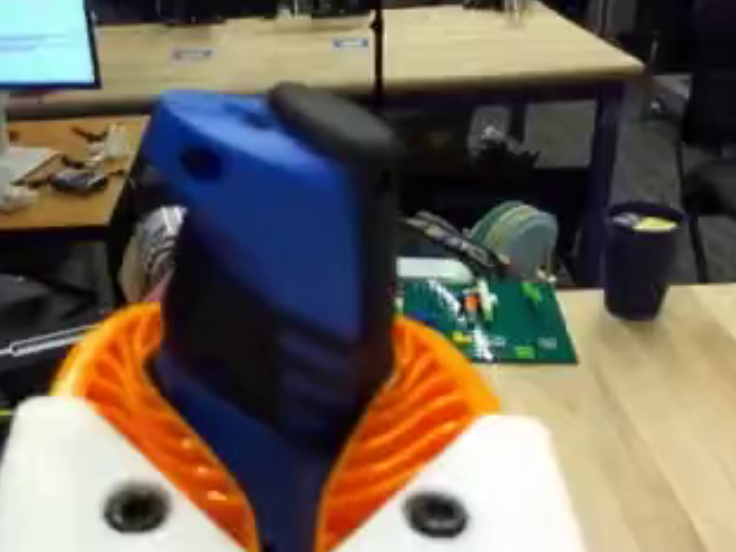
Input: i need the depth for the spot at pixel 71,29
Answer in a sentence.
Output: The camera is 4.9 feet from the spot at pixel 71,29.
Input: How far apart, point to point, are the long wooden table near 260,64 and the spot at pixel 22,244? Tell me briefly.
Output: Just about 3.9 feet.
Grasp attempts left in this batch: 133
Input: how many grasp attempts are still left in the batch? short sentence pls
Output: There are 133 grasp attempts left in the batch.
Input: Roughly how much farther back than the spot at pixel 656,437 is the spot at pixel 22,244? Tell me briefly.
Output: Approximately 2.3 feet.
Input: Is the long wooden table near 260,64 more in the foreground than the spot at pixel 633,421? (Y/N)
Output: N
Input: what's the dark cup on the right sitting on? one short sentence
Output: The dark cup is sitting on a light wooden table.
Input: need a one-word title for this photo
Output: Gripper
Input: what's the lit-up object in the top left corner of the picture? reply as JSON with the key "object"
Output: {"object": "monitor"}
